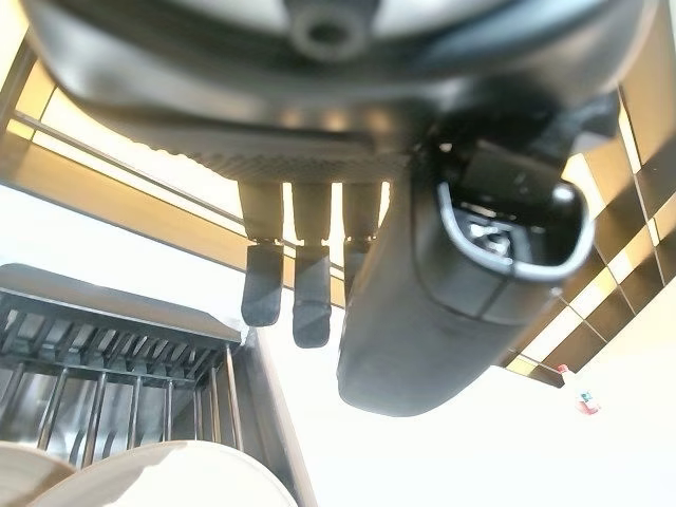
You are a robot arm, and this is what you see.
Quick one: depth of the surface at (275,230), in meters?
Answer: About 0.132 meters from the camera.
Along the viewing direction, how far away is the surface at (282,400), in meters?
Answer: Around 0.304 meters.
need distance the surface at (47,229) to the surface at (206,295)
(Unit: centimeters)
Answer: It comes to 14.6 centimeters.
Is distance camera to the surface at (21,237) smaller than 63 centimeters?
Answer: Yes
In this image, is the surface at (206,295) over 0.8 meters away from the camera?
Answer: No
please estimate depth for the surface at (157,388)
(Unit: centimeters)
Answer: Approximately 32.4 centimeters.
